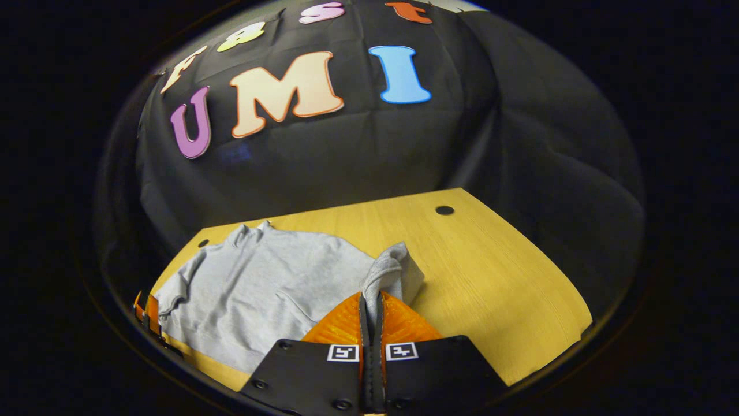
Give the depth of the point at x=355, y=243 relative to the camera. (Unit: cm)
about 45.1 cm

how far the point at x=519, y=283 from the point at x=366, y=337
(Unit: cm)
about 32.8 cm

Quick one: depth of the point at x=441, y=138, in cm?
about 54.5 cm

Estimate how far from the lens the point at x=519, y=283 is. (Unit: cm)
about 23.3 cm

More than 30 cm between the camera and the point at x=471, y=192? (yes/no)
yes

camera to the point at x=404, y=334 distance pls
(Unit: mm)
about 77 mm

